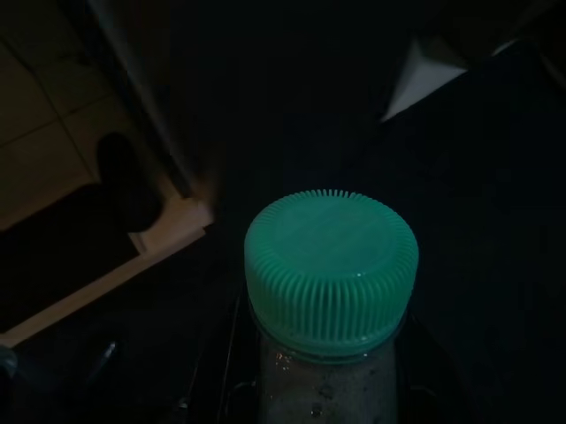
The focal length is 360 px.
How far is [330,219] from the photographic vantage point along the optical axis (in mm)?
74

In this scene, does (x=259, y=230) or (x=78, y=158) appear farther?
(x=78, y=158)

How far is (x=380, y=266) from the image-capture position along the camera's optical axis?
0.207ft

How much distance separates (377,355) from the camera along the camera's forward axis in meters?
0.067

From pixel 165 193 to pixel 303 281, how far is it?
55.2cm

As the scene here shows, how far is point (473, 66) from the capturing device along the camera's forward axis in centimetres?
80.7

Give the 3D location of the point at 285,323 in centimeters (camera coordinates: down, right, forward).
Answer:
(2.1, 0.0, 6.3)

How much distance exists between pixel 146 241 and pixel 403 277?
1.769 ft

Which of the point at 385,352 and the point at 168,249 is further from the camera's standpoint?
the point at 168,249

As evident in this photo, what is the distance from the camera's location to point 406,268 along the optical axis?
0.217 ft

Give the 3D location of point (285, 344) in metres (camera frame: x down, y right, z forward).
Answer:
(0.025, 0.000, 0.066)

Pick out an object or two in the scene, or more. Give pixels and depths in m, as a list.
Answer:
- bottle (326, 389): 0.067 m
- green ribbed cap (329, 266): 0.063 m

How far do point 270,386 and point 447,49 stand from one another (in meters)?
0.910

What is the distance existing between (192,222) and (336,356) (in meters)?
0.520

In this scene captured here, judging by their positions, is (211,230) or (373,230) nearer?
(373,230)

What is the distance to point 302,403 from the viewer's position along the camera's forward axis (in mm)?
68

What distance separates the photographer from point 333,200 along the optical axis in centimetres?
8.0

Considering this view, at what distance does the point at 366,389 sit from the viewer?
0.067 metres
